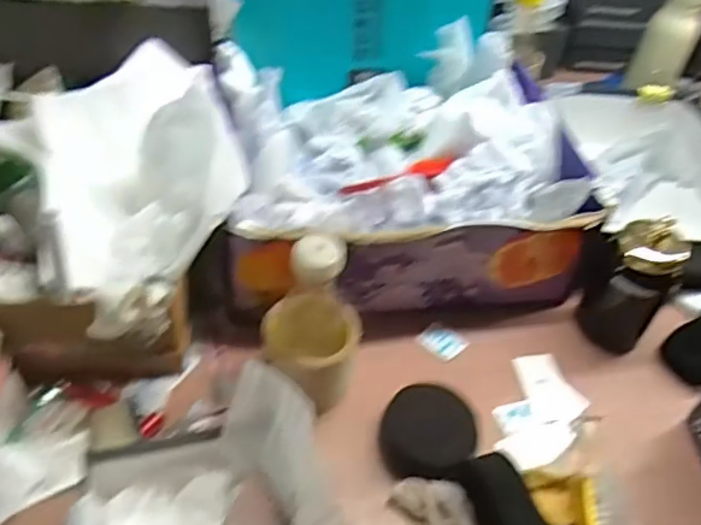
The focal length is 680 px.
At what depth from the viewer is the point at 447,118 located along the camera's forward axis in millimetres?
785

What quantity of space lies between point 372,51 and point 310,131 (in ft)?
0.42

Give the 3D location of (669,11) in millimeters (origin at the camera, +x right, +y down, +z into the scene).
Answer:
(433, -341, 924)

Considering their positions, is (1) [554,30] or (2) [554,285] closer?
(2) [554,285]

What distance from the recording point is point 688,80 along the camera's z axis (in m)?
1.06

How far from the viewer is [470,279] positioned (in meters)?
0.73

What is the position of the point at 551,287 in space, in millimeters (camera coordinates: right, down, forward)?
(224, 28, 761)

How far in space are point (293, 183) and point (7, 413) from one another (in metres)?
0.35

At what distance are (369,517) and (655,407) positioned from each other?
1.056 ft

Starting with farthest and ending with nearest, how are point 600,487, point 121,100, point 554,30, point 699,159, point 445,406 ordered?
point 554,30 > point 699,159 > point 121,100 > point 445,406 > point 600,487

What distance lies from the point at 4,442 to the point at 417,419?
1.220 feet

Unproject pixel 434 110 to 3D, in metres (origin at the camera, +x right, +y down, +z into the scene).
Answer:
(0.102, -0.186, 0.830)

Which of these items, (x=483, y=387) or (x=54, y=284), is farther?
(x=483, y=387)

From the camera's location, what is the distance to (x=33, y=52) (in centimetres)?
92.7

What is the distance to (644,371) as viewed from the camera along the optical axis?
73.0 cm

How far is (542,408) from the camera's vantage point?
2.255 ft

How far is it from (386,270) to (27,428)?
0.37 meters

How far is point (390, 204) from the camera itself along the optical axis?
0.71m

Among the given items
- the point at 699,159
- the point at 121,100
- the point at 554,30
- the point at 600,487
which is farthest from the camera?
the point at 554,30

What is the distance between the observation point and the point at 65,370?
25.21 inches

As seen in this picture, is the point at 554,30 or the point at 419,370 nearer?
the point at 419,370

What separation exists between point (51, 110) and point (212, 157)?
217mm

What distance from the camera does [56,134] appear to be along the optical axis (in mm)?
692
